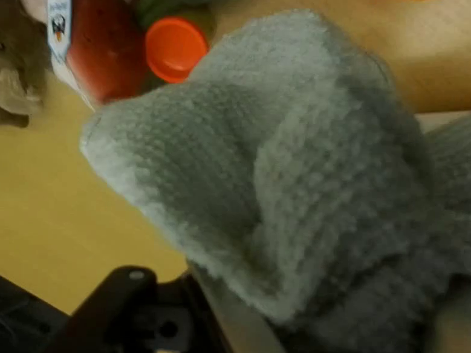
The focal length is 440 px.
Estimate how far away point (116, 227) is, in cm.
58.6
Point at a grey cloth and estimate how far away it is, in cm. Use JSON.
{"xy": [360, 249], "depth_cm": 9.6}
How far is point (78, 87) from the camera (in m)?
0.34
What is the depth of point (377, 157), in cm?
9.7
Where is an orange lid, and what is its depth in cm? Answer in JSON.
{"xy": [177, 44], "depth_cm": 33.1}
